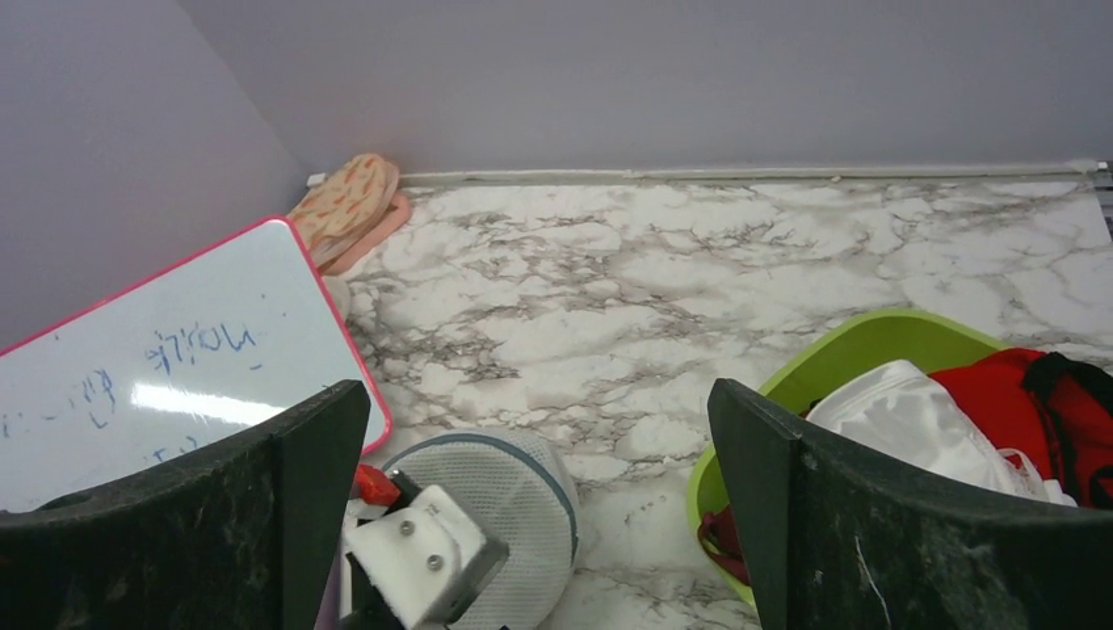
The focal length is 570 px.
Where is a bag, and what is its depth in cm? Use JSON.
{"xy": [1033, 397], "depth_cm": 38.9}
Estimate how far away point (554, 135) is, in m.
0.823
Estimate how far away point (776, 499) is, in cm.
10.3
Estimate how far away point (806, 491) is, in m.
0.090
